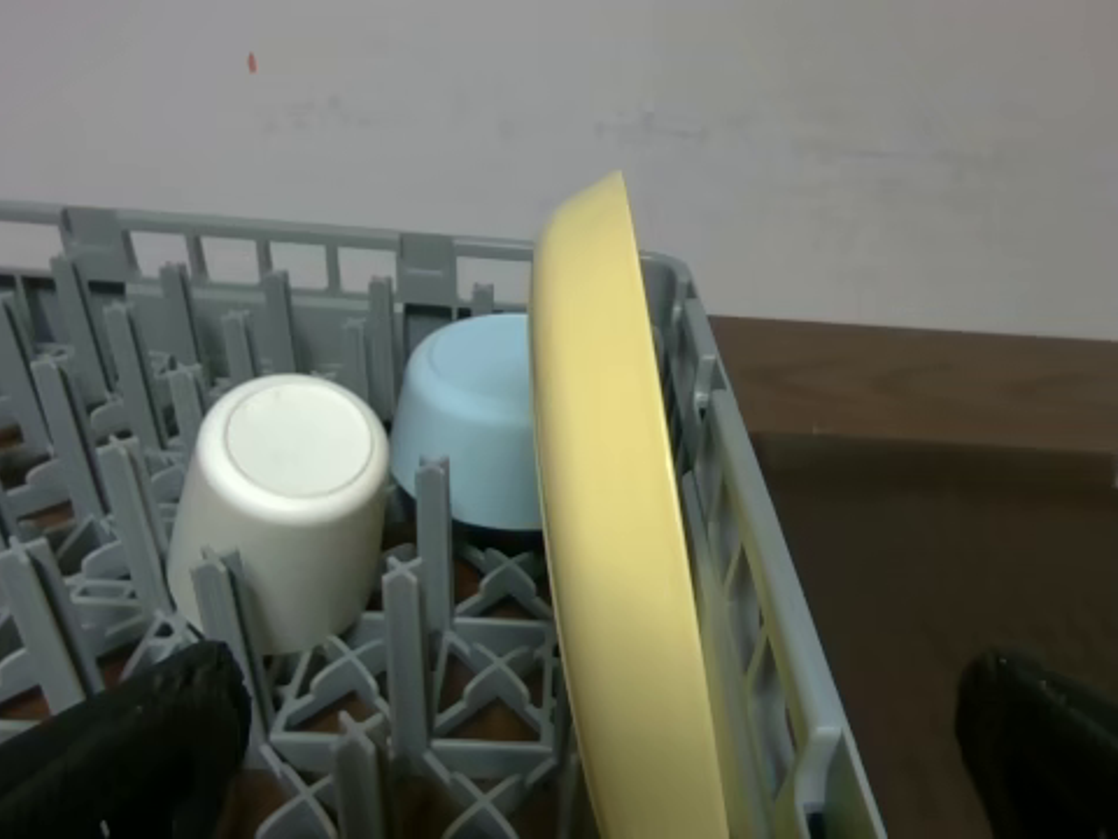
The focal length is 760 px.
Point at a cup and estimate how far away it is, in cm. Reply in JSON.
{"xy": [287, 476], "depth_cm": 22.8}
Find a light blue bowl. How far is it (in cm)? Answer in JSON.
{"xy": [462, 420], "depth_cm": 29.6}
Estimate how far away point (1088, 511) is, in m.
0.43
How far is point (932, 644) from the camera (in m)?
0.33
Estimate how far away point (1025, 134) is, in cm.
56.5
